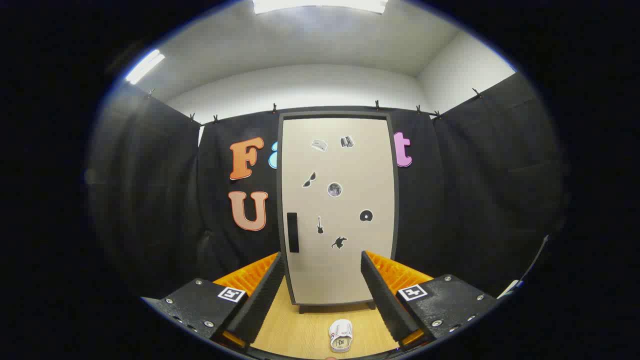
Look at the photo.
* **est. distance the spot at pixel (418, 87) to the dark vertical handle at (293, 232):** 76.0 in
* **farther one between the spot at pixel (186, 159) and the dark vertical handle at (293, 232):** the spot at pixel (186, 159)
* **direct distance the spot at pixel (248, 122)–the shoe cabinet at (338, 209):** 39.7 in
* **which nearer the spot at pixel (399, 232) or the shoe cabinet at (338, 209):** the shoe cabinet at (338, 209)
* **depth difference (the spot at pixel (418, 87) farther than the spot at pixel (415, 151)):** 6.7 in
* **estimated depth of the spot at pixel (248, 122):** 40.0 in
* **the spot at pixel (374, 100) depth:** 45.9 in
